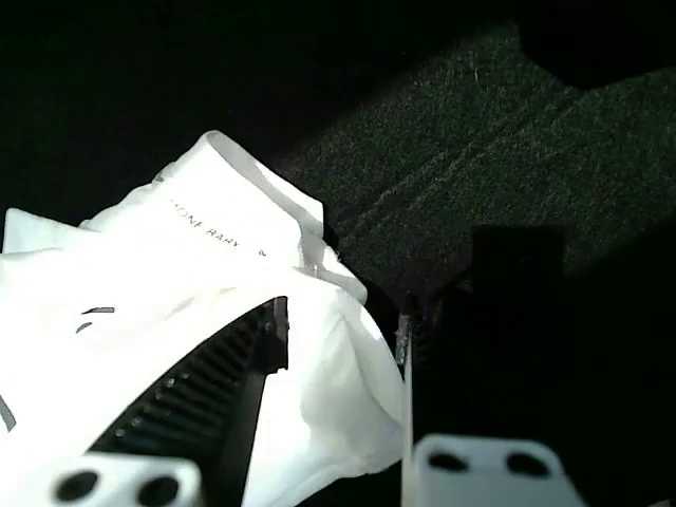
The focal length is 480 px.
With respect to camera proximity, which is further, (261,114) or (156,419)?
(261,114)

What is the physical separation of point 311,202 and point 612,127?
115mm

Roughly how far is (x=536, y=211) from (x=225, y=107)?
12.2 cm

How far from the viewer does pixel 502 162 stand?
0.587 feet

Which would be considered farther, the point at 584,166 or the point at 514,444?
the point at 584,166

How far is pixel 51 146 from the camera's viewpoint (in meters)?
0.17

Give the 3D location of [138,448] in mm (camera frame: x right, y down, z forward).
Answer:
(-31, 34, 80)

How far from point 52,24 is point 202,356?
5.27 inches

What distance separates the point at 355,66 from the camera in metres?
0.17

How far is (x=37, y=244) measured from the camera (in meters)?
0.18

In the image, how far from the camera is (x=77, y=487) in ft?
0.23

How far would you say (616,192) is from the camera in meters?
0.18

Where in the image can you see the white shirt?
(158,265)

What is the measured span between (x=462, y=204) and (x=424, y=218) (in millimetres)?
15

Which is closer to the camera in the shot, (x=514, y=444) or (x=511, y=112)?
(x=514, y=444)

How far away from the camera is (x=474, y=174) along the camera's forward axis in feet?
0.59

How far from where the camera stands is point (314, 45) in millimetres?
168

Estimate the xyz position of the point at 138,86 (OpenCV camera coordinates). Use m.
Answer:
(-0.066, -0.056, 0.170)
